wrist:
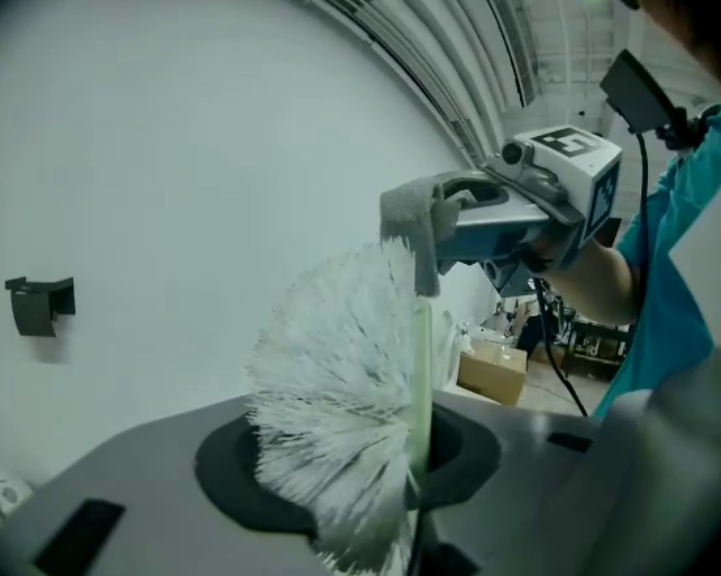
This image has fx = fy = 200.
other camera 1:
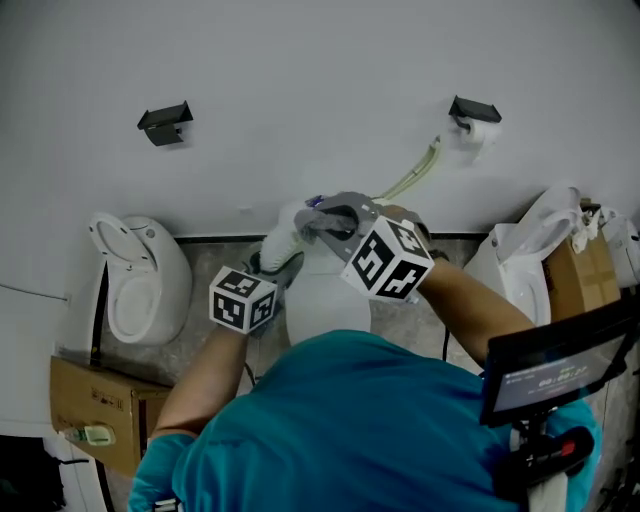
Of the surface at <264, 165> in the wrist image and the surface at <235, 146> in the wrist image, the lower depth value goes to the surface at <235, 146> in the wrist image.
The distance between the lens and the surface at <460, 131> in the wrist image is 59.3 in.
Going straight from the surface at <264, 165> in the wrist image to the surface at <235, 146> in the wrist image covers 4.4 in.
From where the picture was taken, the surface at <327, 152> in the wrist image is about 28.0 in away.
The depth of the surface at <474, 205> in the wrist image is 4.7 in.
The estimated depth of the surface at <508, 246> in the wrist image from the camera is 4.7 in.
